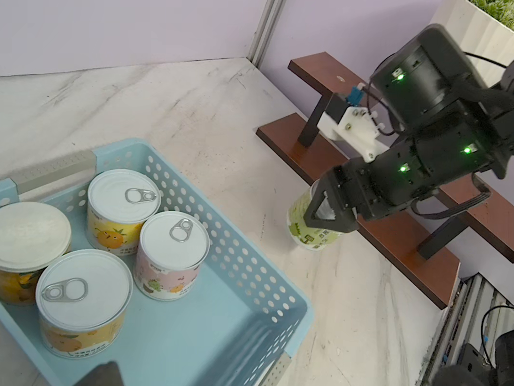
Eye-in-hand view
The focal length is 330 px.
Estimate how far from the lens the pink-labelled tin seen at [172, 253] is. In inches, please. Round it. Answer: 14 inches
Compared to 2 inches, is the pink-labelled tin seen at [172, 253] wider? Yes or no? Answer: yes
